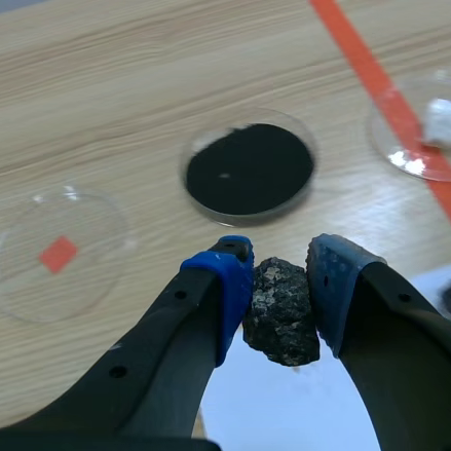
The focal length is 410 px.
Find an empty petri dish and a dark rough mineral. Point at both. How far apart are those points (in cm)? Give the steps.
Empty petri dish: at (59, 254), depth ≈ 25.1 cm
Dark rough mineral: at (282, 313), depth ≈ 13.5 cm
Offset across the image ≈ 12.9 cm
Depth offset = 25.1 - 13.5 = 11.6 cm
Total distance = √(offset across the image² + depth offset²) = √(12.9² + 11.6²) = 17.3 cm
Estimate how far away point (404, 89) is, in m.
0.284
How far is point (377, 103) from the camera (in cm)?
28.0
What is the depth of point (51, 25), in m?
0.377
